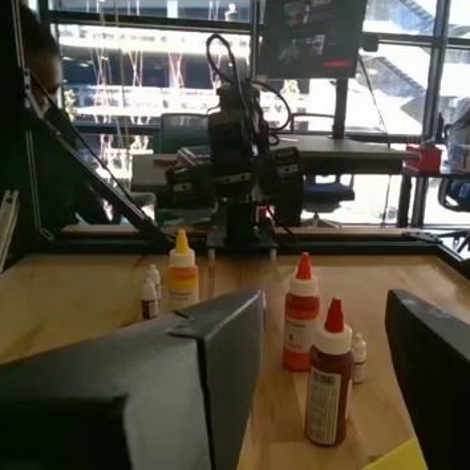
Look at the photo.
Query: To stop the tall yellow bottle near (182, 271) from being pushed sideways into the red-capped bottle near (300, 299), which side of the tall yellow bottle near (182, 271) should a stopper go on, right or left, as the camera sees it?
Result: right
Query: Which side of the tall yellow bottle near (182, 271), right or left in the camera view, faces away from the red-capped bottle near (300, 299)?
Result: left
